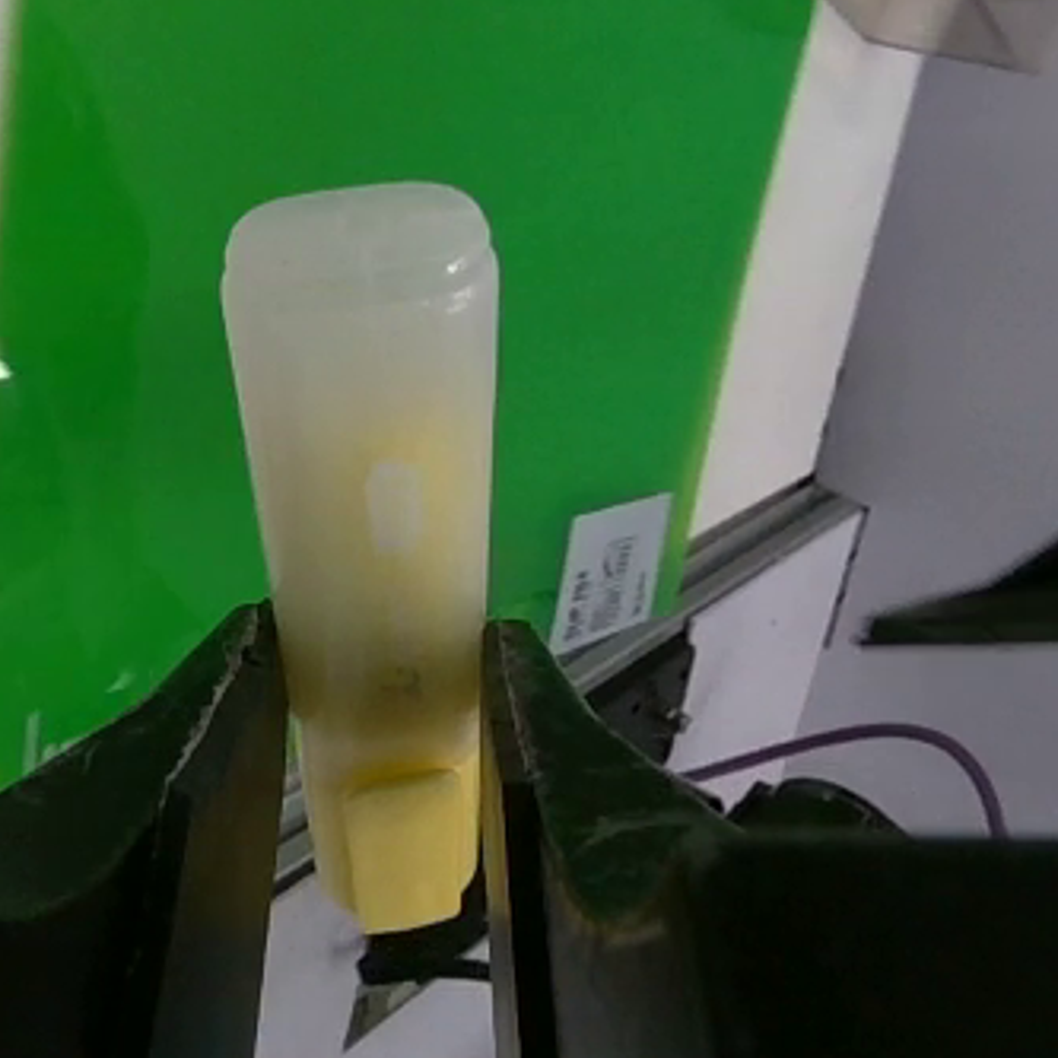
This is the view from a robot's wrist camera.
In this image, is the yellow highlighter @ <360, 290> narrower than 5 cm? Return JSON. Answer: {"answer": true}
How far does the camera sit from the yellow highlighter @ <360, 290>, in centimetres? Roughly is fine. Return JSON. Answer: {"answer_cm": 10}
